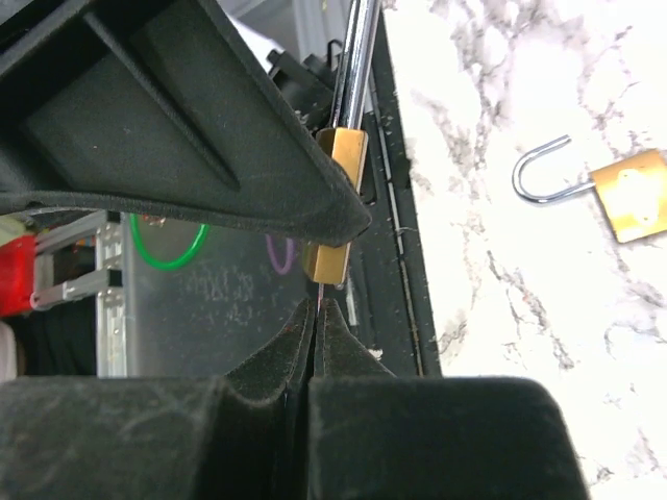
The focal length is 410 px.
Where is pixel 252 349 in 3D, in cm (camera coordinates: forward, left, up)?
(54.0, 11.0, -12.8)

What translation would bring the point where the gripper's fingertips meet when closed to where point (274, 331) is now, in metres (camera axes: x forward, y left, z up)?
(0.375, 0.073, -0.082)

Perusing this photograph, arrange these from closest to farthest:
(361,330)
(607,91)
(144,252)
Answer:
(607,91)
(361,330)
(144,252)

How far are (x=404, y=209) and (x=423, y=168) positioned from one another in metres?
0.050

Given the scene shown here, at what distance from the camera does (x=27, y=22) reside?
0.289 feet

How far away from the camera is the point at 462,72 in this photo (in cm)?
43.3

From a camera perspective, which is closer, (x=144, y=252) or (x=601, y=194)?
(x=601, y=194)

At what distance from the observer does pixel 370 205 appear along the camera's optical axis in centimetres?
47.5

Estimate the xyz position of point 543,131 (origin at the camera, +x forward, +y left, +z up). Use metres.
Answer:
(0.386, -0.197, 0.115)

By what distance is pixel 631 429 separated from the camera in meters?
0.328

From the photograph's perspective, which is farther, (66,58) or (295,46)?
(295,46)

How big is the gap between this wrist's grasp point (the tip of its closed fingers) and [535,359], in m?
0.299

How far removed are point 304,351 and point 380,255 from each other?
1.220 ft

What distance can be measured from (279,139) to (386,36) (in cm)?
45.3

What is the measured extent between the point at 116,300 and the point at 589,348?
2.311ft

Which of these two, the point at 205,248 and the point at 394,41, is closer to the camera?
the point at 394,41

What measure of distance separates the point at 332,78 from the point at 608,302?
1.043 feet

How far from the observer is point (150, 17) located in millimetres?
95

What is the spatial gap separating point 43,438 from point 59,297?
0.892 metres

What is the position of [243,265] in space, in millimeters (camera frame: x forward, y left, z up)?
(563, 128, -18)

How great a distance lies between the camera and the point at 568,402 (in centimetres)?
35.2

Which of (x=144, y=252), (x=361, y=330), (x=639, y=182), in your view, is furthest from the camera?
(x=144, y=252)

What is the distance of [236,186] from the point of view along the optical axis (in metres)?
0.105

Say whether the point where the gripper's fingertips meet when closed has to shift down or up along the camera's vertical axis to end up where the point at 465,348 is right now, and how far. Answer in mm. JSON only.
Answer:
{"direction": "down", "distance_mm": 75}

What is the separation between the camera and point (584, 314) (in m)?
0.354

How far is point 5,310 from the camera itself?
2.732ft

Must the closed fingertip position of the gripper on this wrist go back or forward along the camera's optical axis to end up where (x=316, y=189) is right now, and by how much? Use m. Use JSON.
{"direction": "back", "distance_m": 0.041}
